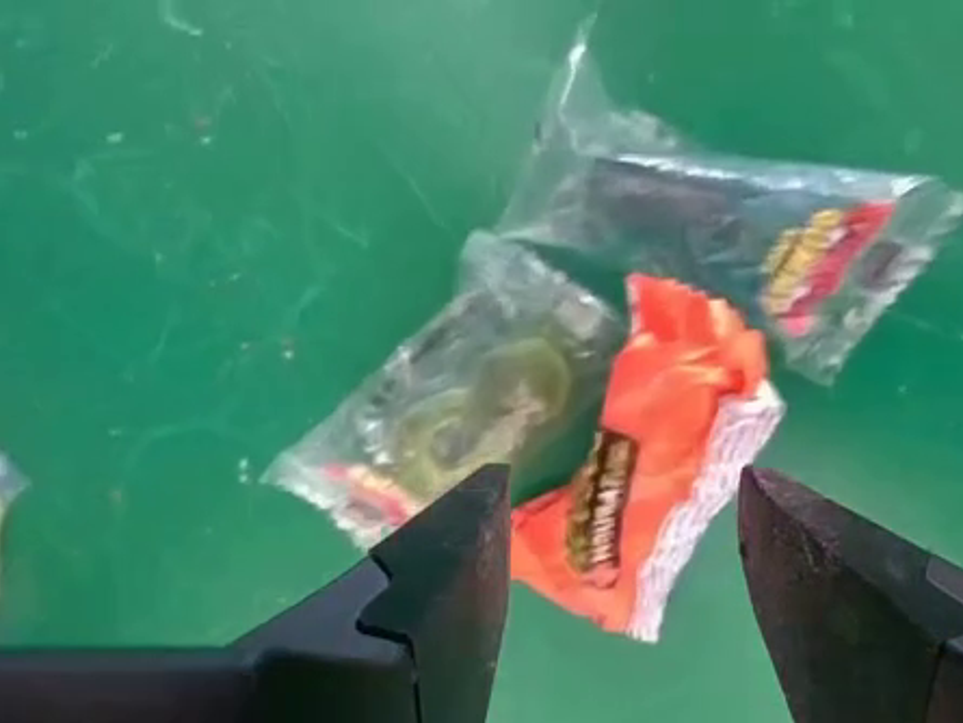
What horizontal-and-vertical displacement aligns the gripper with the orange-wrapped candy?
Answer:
6 mm left; 12 mm down
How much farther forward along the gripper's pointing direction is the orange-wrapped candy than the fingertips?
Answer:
12 mm
